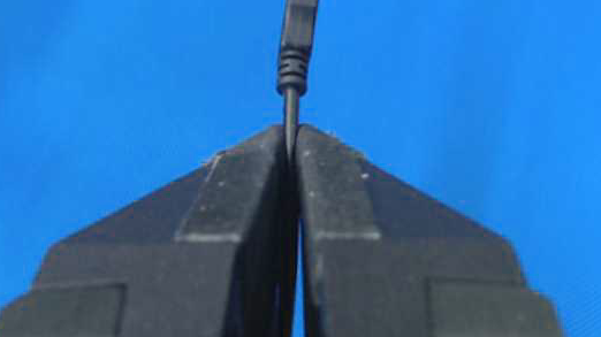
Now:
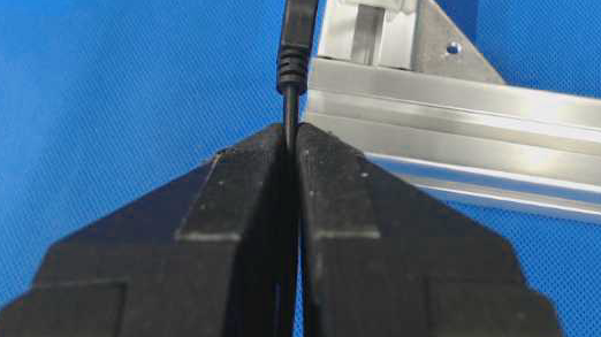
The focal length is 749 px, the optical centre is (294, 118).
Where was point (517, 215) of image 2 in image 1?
out of view
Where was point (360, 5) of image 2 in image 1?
out of view
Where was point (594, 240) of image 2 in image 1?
out of view
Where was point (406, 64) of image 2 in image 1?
out of view
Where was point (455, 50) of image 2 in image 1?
out of view
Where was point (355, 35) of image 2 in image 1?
out of view
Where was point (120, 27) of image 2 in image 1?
out of view
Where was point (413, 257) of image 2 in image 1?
on the gripper
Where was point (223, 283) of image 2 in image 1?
on the gripper
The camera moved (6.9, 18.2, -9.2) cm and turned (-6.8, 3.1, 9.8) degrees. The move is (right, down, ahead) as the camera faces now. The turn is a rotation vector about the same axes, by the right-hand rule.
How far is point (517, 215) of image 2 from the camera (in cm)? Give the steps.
Same point in image 1: out of view, so can't triangulate
Depth ≈ 23.1 cm
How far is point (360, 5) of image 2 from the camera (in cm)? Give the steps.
Same point in image 1: out of view, so can't triangulate
Depth ≈ 23.2 cm
